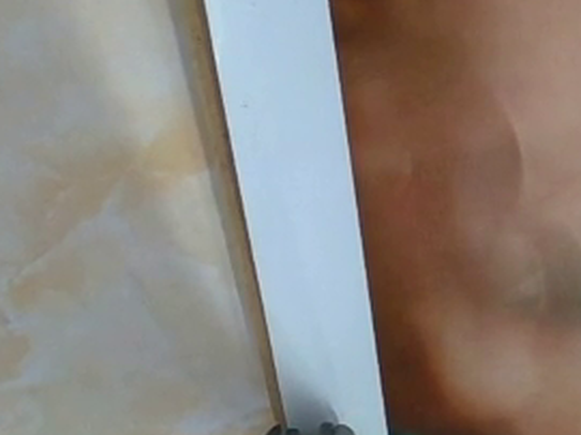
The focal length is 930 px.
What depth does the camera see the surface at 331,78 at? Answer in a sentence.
Its depth is about 5.1 inches.
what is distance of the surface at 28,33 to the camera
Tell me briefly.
About 5.4 inches from the camera.
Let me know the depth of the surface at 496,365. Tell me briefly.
5.6 inches.
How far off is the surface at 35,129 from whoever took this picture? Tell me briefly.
Close to 5.5 inches.
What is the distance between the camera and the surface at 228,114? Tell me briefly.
5.3 inches, roughly.
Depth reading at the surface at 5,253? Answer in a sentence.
The camera is 5.8 inches from the surface at 5,253.
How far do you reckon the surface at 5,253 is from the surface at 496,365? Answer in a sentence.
They're about 3.1 inches apart.
